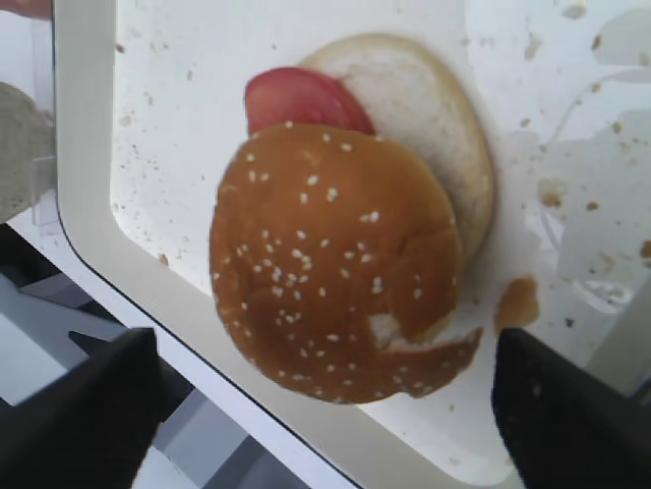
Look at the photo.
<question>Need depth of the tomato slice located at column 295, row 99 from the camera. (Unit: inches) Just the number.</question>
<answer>6.2</answer>
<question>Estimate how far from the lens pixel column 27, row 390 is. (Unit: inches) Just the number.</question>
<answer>16.2</answer>
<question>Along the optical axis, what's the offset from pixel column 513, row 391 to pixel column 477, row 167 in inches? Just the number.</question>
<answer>1.6</answer>
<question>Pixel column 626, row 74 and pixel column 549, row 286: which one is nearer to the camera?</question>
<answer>pixel column 626, row 74</answer>
